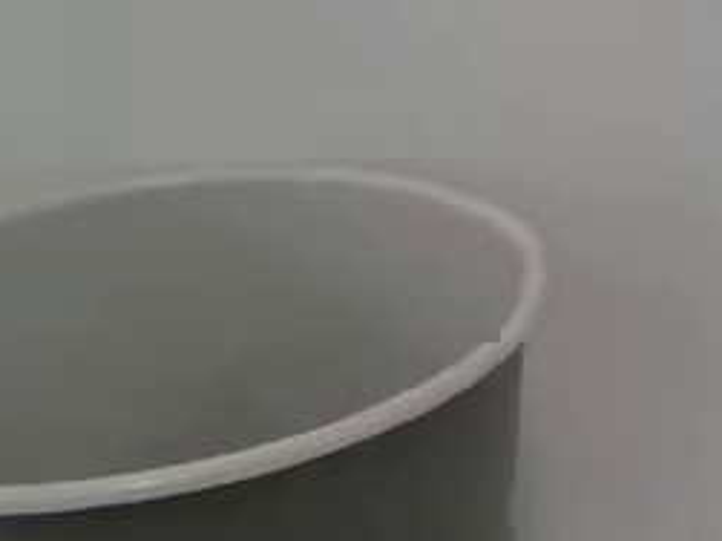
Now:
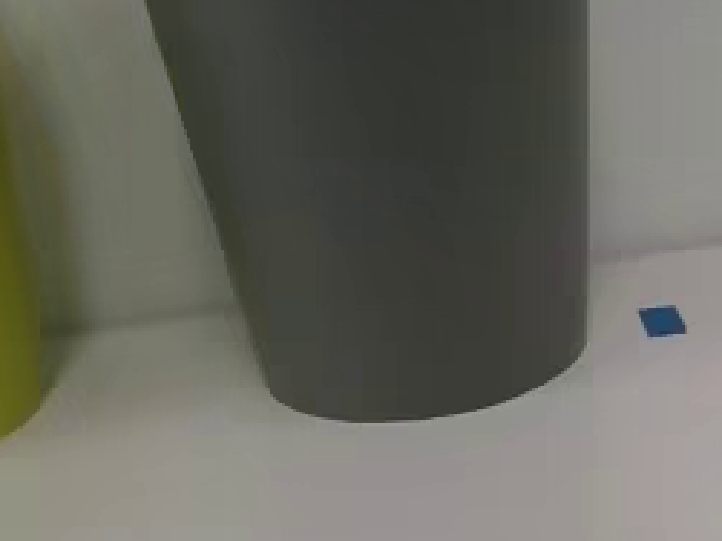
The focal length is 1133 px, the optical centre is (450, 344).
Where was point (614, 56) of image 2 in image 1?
[570, 433]
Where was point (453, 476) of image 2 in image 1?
out of view
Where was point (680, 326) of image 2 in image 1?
out of view
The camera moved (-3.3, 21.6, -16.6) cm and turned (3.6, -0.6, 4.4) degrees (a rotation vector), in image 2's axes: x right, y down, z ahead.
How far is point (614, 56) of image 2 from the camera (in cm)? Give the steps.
Match in image 1: (570, 433)
Lens distortion: small
Without the rotation = (570, 433) rotated by (-3.6, 0.6, -4.4) degrees = (592, 495)
Shift in y = 495 − 56 = 439 px
Pixels from centre = 495 − 344 = 151 px
Depth = (focal length × move down − pixels from centre × move ahead) / shift = (1133 × 21.6 − 151 × (-16.6)) / 439 = (24472.8 − (-2506.6)) / 439 = 26979.4 / 439 = 61.5 cm
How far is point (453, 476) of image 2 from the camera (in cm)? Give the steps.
Match in image 1: out of view, so can't triangulate
Depth by eye ≈ 43.0 cm
